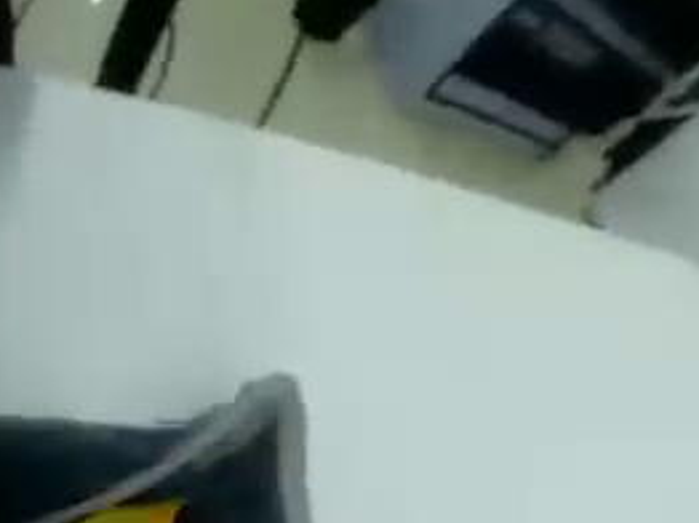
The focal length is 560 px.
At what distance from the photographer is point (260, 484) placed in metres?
0.151

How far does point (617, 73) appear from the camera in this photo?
6.375ft

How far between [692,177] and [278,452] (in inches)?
98.22

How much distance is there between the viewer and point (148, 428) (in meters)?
0.143

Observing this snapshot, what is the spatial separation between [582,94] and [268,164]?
2.109 m

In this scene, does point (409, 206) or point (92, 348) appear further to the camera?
point (409, 206)

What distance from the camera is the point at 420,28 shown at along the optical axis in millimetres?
1873

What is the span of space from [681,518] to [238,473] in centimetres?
24.5

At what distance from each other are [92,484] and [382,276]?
14.4cm

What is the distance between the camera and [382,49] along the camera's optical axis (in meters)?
2.020

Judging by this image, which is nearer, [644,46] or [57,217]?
[57,217]

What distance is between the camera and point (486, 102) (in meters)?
1.986

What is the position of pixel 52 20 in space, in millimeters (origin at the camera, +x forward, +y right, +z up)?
(1288, -847, 627)

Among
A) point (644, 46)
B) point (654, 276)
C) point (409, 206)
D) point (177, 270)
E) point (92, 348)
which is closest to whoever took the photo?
point (92, 348)

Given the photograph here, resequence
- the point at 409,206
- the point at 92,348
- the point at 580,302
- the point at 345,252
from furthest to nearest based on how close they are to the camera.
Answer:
the point at 580,302, the point at 409,206, the point at 345,252, the point at 92,348

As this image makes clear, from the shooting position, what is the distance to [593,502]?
0.220m

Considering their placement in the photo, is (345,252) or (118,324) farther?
(345,252)

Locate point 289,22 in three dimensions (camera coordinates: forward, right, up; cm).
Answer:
(193.1, -25.0, 85.6)

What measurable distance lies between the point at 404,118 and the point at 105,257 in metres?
1.914

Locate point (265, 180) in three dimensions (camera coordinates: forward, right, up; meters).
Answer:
(0.226, -0.034, 0.032)

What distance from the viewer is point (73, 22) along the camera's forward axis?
132.7 cm

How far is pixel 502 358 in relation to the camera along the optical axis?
24.5 cm

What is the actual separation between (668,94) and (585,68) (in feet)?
1.498
